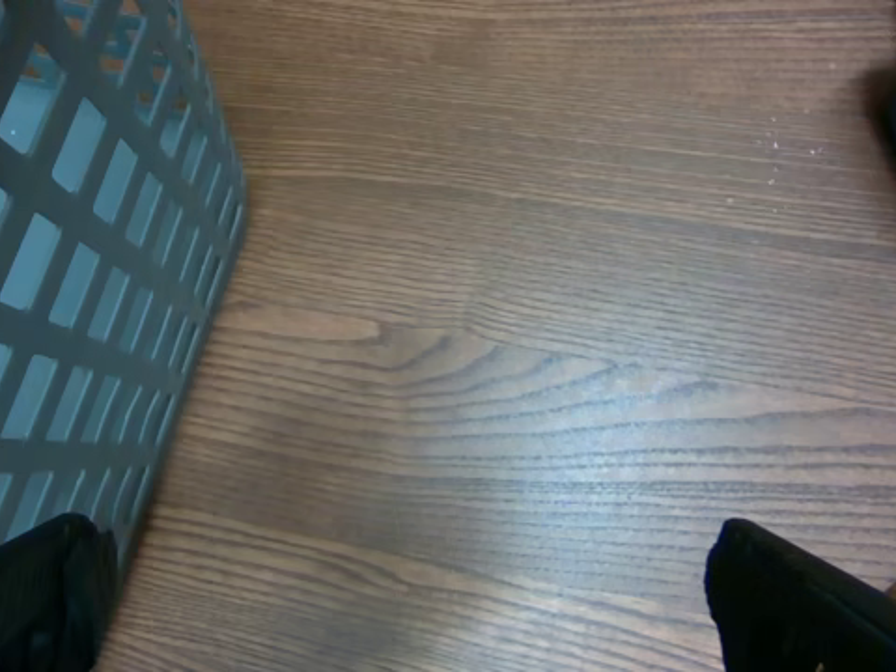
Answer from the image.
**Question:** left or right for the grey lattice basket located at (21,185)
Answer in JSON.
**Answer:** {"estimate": "left"}

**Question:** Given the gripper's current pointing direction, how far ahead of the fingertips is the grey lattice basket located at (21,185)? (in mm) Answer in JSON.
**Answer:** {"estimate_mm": 94}

